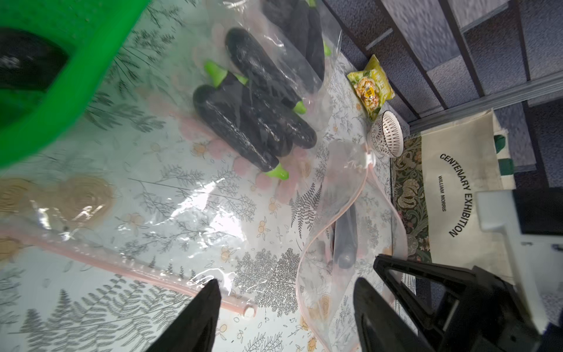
Which way, right or left, should a helper shove the eggplant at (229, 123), as seen by the camera, so the gap between it and the gripper grows?
Answer: Left.
Which side border of the image, right or left, has less space between it and the green plastic basket at (53, 17)?
Answer: Left.
